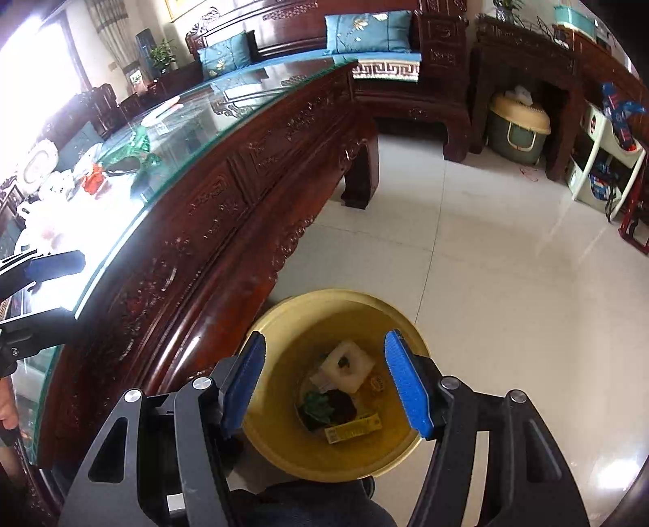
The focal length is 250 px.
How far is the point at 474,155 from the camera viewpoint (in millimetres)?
954

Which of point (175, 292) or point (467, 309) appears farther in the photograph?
point (467, 309)

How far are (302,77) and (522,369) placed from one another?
0.846 metres

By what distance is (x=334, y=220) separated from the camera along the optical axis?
843 mm

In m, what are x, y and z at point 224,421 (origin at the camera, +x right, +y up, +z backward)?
(-0.030, -0.045, -0.062)

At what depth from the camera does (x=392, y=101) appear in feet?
2.641

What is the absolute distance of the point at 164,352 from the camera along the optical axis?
25.7cm

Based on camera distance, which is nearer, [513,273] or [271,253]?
[271,253]

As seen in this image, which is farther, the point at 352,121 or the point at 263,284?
the point at 352,121

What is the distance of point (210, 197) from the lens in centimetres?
27.9

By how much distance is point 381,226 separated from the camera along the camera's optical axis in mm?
796

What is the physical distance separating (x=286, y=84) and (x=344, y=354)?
0.551 meters

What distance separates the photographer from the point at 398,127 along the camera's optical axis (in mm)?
1126

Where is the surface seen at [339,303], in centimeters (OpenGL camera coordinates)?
(2.6, -5.0, -39.6)

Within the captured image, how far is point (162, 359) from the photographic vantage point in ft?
0.836

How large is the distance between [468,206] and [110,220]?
99.0 cm

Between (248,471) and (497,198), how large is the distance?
124.3 centimetres

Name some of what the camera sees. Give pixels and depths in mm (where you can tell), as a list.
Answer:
- white shelf [609,162]
- foam [351,367]: 526 mm
- glass-topped wooden table [227,122]
- green bin [519,130]
